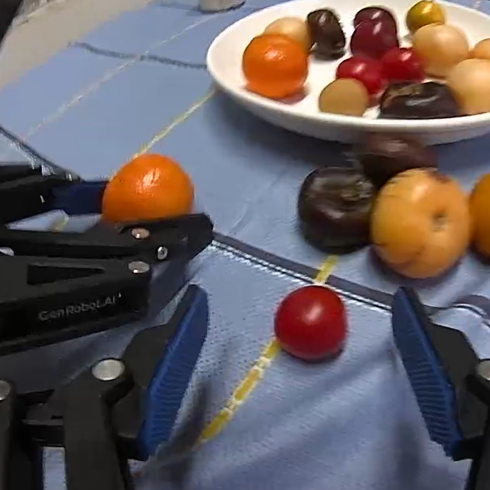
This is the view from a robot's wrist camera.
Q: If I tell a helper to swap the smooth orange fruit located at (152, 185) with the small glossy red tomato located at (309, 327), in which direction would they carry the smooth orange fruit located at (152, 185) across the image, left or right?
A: Right
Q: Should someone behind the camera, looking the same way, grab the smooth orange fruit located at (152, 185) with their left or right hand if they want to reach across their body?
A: Right
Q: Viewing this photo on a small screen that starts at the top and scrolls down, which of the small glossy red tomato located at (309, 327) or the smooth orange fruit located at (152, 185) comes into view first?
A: The smooth orange fruit
